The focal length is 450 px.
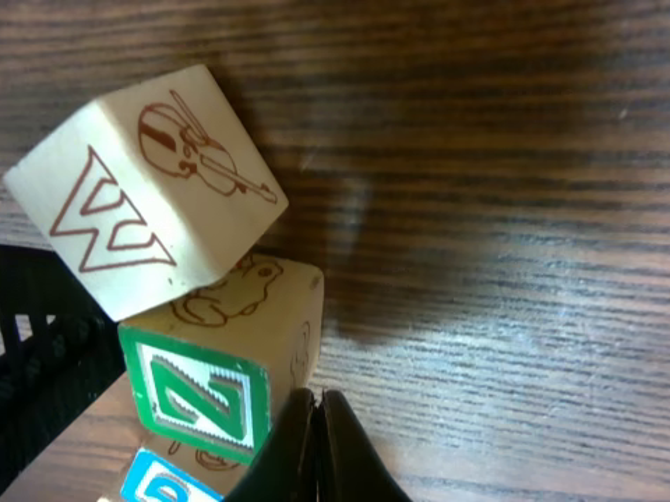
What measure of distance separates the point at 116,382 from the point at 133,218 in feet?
0.353

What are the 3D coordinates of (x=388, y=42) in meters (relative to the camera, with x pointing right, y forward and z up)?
(0.009, 0.073, 0.034)

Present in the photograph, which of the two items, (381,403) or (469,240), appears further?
(381,403)

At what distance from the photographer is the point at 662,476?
0.329 ft

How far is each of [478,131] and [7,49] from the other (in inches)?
3.93

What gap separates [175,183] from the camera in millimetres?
64

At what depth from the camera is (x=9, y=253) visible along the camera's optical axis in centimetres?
6.9

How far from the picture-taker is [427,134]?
0.258ft

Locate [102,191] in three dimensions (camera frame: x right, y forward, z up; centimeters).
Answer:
(-3.3, 6.3, 0.9)

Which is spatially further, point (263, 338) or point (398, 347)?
point (398, 347)

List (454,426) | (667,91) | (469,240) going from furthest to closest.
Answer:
(454,426)
(469,240)
(667,91)

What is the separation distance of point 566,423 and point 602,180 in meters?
0.056

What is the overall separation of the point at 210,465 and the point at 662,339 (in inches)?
3.80

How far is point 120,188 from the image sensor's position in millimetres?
62

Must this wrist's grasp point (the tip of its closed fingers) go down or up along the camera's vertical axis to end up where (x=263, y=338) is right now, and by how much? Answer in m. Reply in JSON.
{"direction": "up", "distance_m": 0.019}

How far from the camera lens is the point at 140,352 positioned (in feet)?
0.274

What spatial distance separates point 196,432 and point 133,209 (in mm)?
50

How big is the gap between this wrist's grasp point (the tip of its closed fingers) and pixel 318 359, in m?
0.020

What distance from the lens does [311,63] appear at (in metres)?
0.078

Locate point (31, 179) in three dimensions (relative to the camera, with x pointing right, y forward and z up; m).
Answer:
(-0.046, 0.066, 0.011)

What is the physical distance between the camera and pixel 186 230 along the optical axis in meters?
0.063

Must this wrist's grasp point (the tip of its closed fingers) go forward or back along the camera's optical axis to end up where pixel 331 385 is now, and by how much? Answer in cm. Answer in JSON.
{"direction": "forward", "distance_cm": 2.2}

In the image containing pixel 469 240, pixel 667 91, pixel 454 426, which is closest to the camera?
pixel 667 91

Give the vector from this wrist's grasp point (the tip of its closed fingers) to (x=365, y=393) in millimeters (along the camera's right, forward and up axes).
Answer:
(12, 20, -2)

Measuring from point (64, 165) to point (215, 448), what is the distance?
0.199ft

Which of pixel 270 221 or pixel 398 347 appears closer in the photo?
pixel 270 221

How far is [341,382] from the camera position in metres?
0.115
